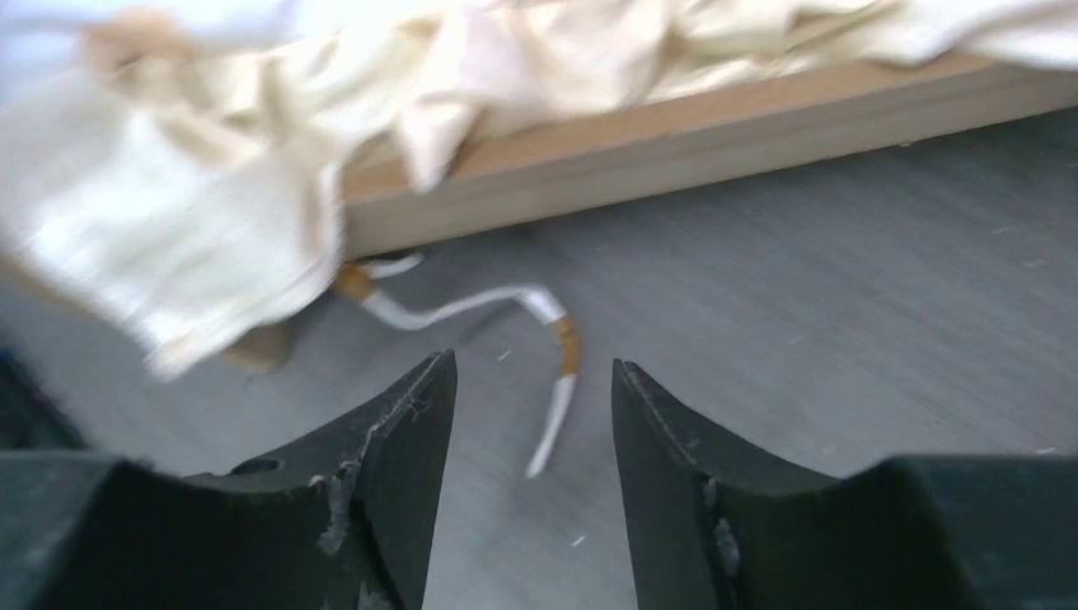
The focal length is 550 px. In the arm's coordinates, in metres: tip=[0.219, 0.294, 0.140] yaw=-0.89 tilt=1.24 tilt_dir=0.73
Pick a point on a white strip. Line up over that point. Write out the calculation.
White strip: pixel (567, 381)
Spot straight below the gripper: (570, 431)
Gap right in the picture ≈ -0.001 m
Gap up in the picture ≈ 0.024 m
Picture right, in the arm's axes = (cos(yaw), sin(yaw)) = (cos(-0.89), sin(-0.89)) = (0.629, -0.777)
Picture up, in the arm's axes = (-sin(yaw), cos(yaw)) = (0.777, 0.629)
Move = gap right · picture right + gap up · picture up = -0.001 · (0.629, -0.777) + 0.024 · (0.777, 0.629) = (0.018, 0.016) m
New position = tip + move = (0.219, 0.294) + (0.018, 0.016) = (0.237, 0.310) m
Distance to move = √(0.018² + 0.016²) = 0.024 m
Lined up before the move (within 0.02 m)? 0.024 ≥ 0.02, so no
